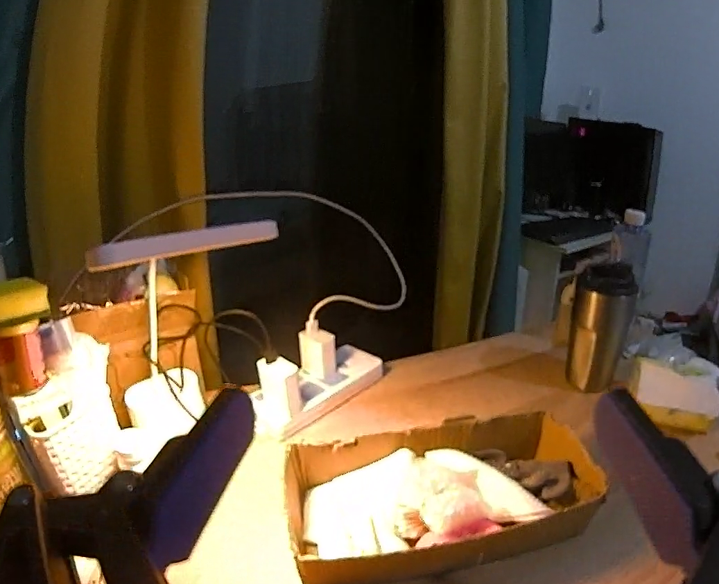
Give a pixel on a cardboard box, and its distance along the optical axis in centimeters.
Answer:
x=460, y=555, 27.5 cm
The desk lamp at pixel x=182, y=247 and the point at x=677, y=151: distance? (in centimeters) Digits only.
Answer:
219.1
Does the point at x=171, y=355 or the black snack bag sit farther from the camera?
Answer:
no black snack bag in this image
